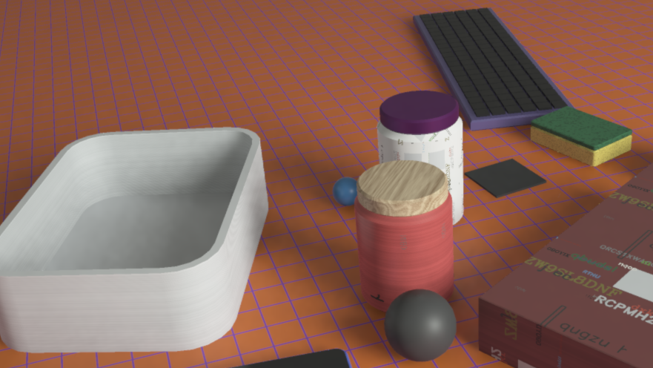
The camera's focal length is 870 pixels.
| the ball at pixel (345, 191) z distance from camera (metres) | 0.898 |
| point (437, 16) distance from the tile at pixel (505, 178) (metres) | 0.534 |
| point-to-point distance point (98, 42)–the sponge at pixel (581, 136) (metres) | 0.874 |
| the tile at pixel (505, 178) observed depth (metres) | 0.935 |
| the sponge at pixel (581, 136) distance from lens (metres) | 0.956 |
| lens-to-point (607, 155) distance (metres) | 0.948 |
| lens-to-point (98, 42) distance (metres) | 1.487 |
